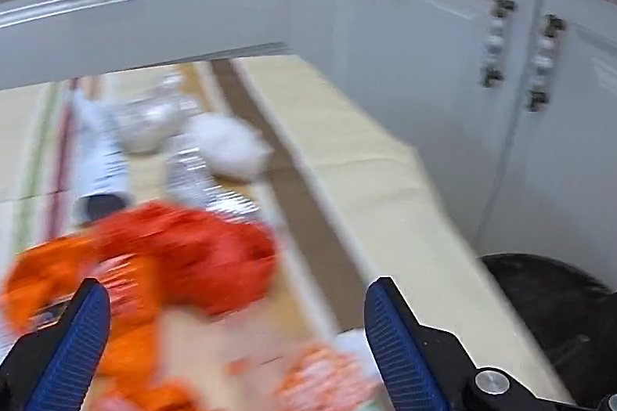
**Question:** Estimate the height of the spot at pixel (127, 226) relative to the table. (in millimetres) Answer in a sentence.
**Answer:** Relative to the table, the height of the spot at pixel (127, 226) is 44 mm.

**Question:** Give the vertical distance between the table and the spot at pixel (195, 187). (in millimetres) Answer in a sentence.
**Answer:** Relative to the table, the height of the spot at pixel (195, 187) is 16 mm.

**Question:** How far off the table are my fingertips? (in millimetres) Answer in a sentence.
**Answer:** The fingertips are 82 mm off the table.

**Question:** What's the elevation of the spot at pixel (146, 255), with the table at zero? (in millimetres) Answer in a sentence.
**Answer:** Measured up from the table, the spot at pixel (146, 255) is at 36 mm.

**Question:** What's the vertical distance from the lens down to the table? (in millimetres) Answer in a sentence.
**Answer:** The lens's height over the table is 184 mm.

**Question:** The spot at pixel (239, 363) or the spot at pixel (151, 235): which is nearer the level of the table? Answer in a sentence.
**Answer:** The one that's lower is the spot at pixel (239, 363).

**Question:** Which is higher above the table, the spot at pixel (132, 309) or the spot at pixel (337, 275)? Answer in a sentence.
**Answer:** The one that's higher is the spot at pixel (132, 309).

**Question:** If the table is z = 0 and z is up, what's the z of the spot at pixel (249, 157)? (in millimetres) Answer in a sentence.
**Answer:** Measured up from the table, the spot at pixel (249, 157) is at 22 mm.

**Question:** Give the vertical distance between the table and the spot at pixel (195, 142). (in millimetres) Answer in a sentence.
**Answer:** Measured up from the table, the spot at pixel (195, 142) is at 30 mm.

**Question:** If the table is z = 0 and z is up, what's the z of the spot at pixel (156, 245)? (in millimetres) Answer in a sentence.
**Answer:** Measured up from the table, the spot at pixel (156, 245) is at 42 mm.

